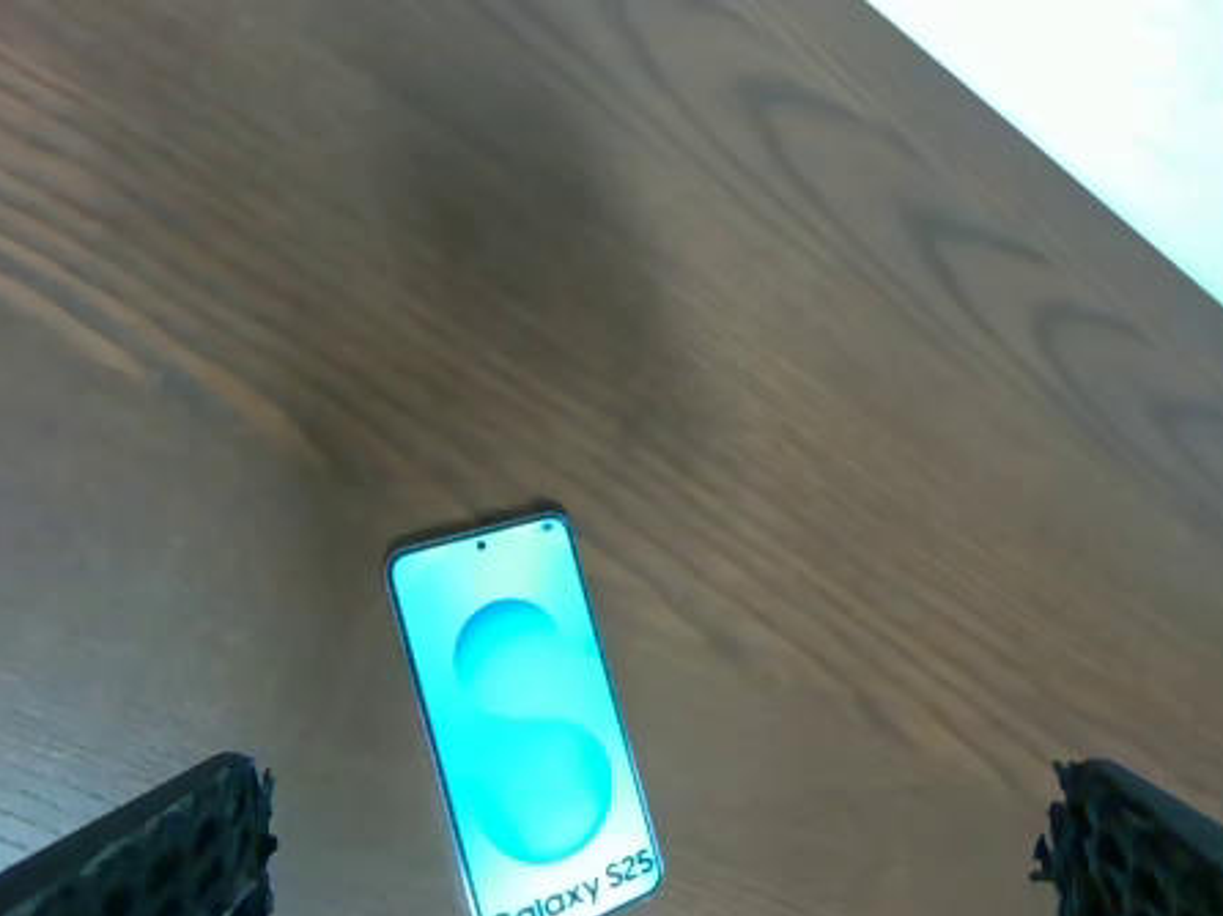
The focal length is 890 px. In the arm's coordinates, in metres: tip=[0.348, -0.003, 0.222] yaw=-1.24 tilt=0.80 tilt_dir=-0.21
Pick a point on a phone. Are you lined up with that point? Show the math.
Phone: pixel (525, 725)
Where the gripper would land, going straight down: (325, 722)
Offset right in the picture ≈ 0.066 m
Offset up in the picture ≈ -0.001 m
Picture right, in the arm's axes = (cos(yaw), sin(yaw)) = (cos(-1.24), sin(-1.24)) = (0.325, -0.946)
Picture up, in the arm's axes = (-sin(yaw), cos(yaw)) = (0.946, 0.325)
Move = offset right × picture right + offset up × picture up = 0.066 × (0.325, -0.946) + (-0.001) × (0.946, 0.325) = (0.021, -0.063) m
New position = tip + move = (0.348, -0.003) + (0.021, -0.063) = (0.369, -0.066) m
Distance to move = √(0.021² + (-0.063)²) = 0.066 m
Lined up (within 0.02 m)? 0.066 ≥ 0.02, so no
